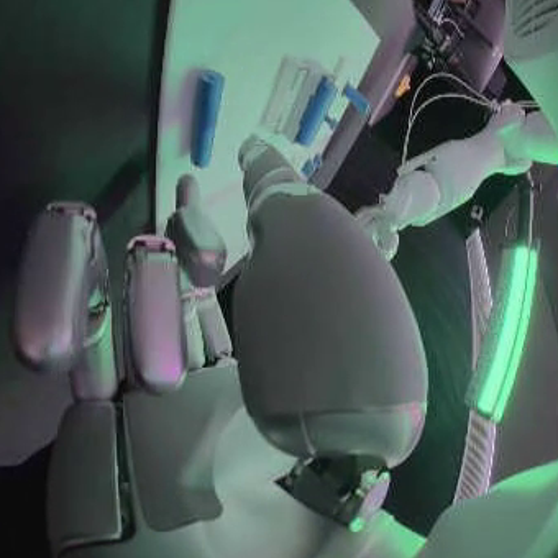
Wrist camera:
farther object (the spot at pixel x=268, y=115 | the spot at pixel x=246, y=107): The spot at pixel x=268, y=115.
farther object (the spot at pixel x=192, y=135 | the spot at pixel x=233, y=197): The spot at pixel x=233, y=197.
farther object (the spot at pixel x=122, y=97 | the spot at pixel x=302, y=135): The spot at pixel x=302, y=135.
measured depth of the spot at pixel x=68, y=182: 6.9 centimeters.
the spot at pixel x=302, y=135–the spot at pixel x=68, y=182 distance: 20.4 centimeters.
